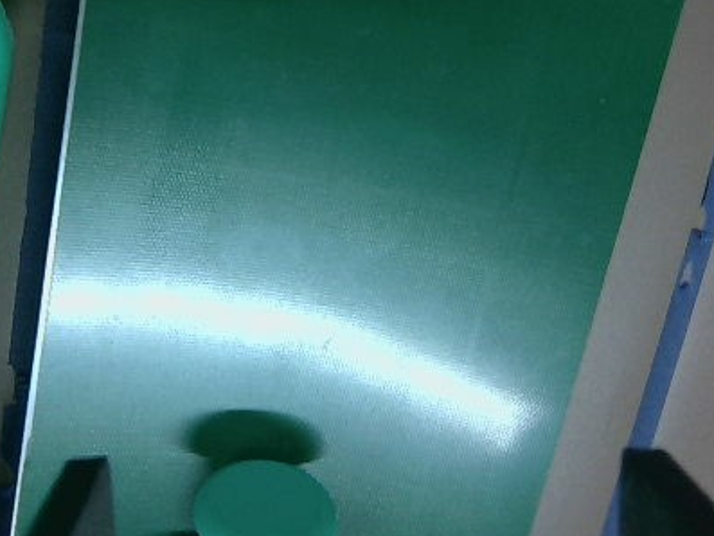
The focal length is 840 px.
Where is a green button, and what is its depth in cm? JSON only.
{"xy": [265, 513], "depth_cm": 22.5}
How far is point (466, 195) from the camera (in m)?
0.221
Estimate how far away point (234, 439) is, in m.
0.233
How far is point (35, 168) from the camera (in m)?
0.279
